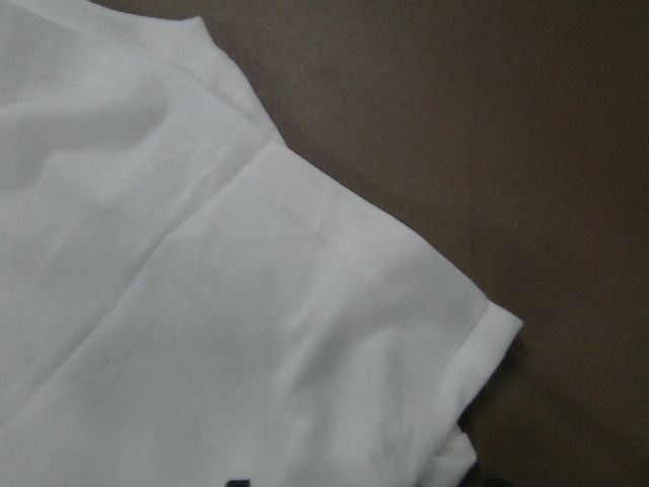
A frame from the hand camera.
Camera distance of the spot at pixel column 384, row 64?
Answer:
about 193 mm
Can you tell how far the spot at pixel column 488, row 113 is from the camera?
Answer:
about 179 mm
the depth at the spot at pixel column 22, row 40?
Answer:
about 226 mm
